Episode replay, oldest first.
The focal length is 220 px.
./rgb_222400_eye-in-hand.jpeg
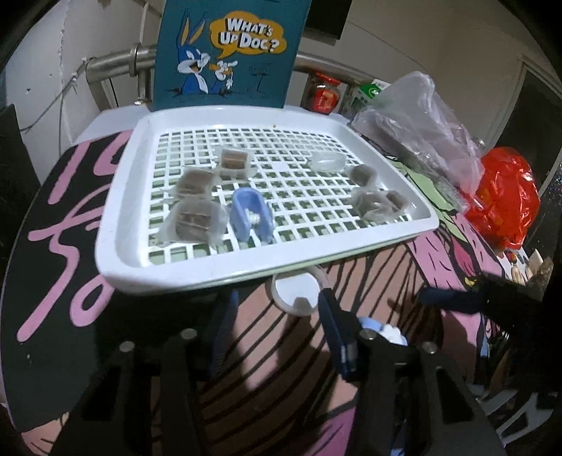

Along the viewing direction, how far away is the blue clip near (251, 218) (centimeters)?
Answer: 14.3
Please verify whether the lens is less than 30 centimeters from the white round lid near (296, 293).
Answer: Yes.
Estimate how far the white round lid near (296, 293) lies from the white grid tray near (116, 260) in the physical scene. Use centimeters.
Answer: 11.5
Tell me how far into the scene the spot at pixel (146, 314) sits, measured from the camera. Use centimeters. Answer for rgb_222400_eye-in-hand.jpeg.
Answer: 11.2
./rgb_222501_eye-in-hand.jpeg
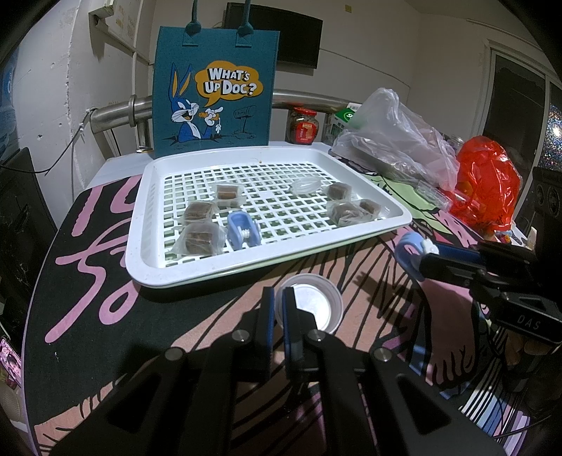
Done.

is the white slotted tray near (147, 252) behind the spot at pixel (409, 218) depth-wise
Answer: No.
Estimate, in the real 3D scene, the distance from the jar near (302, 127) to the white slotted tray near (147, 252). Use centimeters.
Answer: 50.4
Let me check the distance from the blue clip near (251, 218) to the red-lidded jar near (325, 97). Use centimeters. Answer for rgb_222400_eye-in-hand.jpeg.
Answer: 45.3
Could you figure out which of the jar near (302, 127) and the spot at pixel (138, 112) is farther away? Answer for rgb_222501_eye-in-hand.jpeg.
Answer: jar near (302, 127)
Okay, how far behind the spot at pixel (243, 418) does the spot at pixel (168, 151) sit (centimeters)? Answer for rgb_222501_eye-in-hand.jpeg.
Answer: 28.8
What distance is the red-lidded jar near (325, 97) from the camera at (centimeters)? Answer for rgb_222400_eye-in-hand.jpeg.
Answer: 43.1
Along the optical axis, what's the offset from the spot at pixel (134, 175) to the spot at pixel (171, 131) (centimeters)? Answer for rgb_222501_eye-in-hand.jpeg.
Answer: 6.7
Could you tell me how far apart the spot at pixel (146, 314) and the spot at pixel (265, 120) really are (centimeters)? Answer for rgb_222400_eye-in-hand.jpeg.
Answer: 29.2
